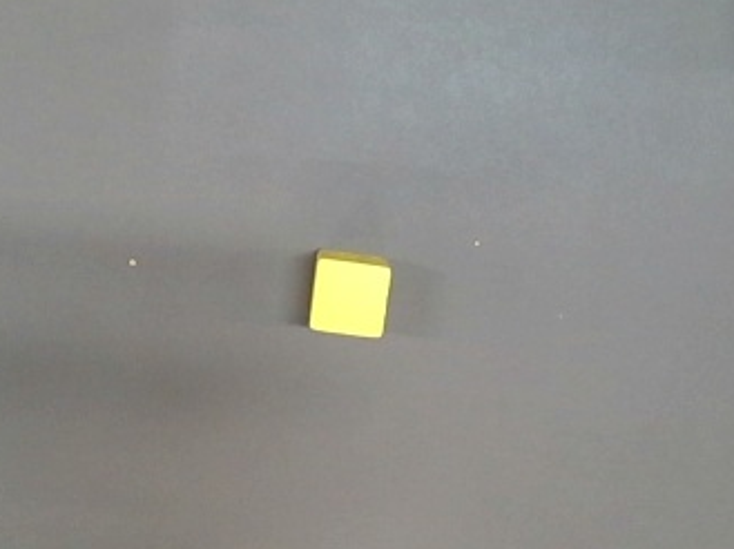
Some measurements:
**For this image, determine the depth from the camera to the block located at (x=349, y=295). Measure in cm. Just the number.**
56.9

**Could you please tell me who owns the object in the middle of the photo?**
The photo can't show that.

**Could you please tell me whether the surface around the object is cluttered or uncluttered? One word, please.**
Uncluttered

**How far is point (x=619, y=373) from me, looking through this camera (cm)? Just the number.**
63.8

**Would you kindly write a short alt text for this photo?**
A single yellow block rests on a plain grey surface.

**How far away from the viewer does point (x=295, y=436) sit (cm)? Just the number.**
63.7

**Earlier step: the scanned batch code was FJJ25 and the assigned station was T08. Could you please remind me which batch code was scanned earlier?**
It was FJJ25.

